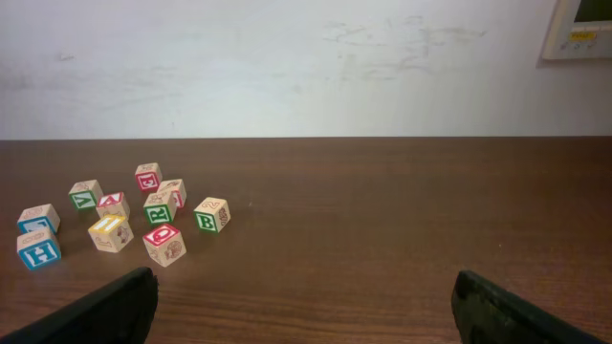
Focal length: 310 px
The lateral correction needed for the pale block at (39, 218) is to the left.
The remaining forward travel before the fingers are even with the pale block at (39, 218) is 246 millimetres.
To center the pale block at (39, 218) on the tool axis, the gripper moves 327 millimetres to the left and 140 millimetres down.
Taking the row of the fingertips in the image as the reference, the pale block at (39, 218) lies above it.
